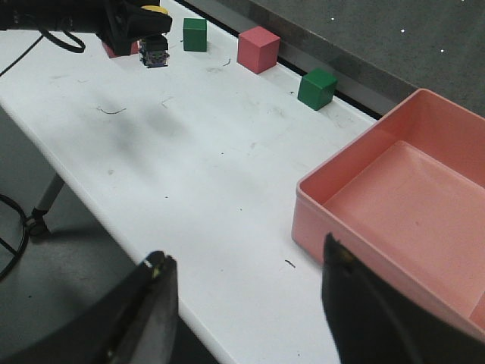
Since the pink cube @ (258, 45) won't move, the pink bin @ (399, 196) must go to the left in the image to meet it.
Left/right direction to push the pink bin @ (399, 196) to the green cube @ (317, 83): left.
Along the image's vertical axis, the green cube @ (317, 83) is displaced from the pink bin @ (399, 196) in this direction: up.
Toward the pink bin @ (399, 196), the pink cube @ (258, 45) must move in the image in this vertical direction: down.
